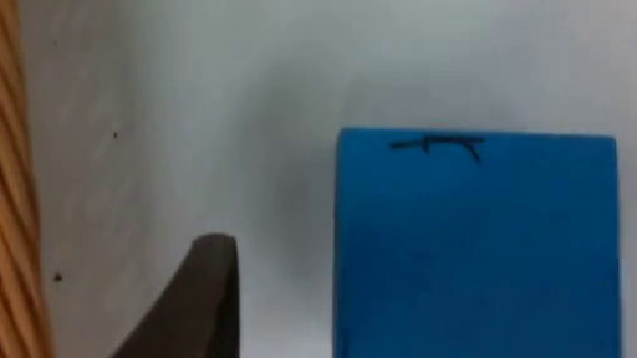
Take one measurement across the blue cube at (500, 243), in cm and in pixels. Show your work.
Real span ≈ 5.0 cm
Endpoints: (335, 243), (618, 243)
Span in the image = 618 - 335 = 283 px
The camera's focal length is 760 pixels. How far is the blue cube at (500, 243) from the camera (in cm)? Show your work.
Distance = focal length * real span / span in the image = 760 * 5.0 / 283 = 13.4 cm
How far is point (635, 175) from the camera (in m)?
0.186
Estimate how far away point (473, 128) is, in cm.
19.1
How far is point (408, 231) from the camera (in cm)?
13.8
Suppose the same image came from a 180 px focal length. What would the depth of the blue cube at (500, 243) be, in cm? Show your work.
Distance = focal length * real span / span in the image = 180 * 5.0 / 283 = 3.2 cm
